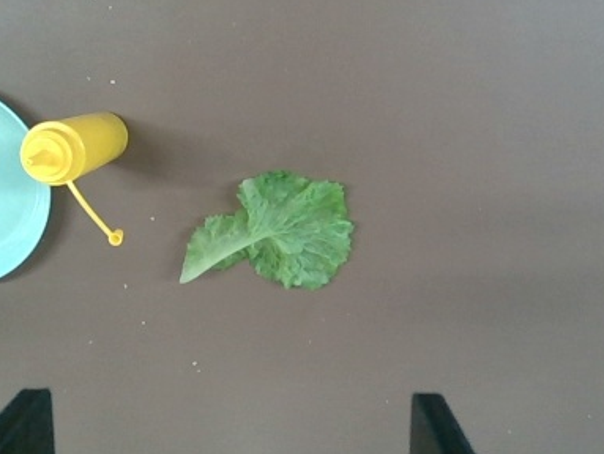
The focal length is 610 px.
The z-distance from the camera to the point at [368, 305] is 62.7 centimetres.
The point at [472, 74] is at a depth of 57.1 centimetres.
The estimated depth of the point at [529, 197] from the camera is 60.4 centimetres.
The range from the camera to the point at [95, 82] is 55.9 centimetres.
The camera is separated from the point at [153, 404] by 64.7 centimetres.
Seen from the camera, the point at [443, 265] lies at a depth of 61.9 centimetres.
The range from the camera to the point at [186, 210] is 59.5 centimetres.
